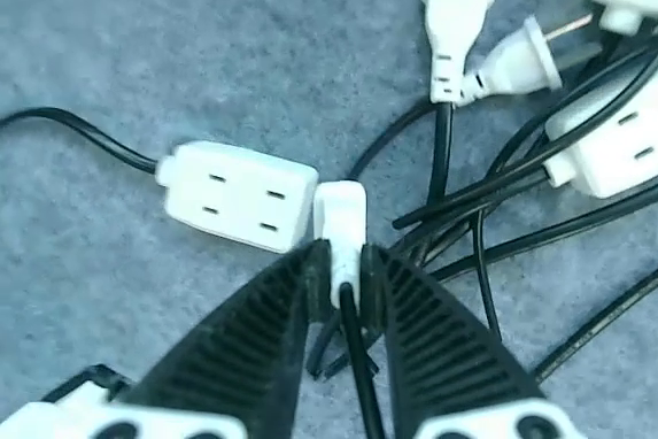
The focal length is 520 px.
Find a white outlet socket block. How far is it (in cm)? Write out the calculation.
Pixel: (242, 191)
Edge pixels: (220, 235), (245, 148)
Span in pixels = sqrt((245 - 220)^2 + (235 - 148)^2) = 91 px
Actual span: about 3.5 cm
Distance = focal length * actual span / span in pixels = 520 * 3.5 / 91 = 20.0 cm
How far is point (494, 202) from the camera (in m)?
0.17
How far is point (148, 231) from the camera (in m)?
0.22
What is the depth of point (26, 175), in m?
0.23
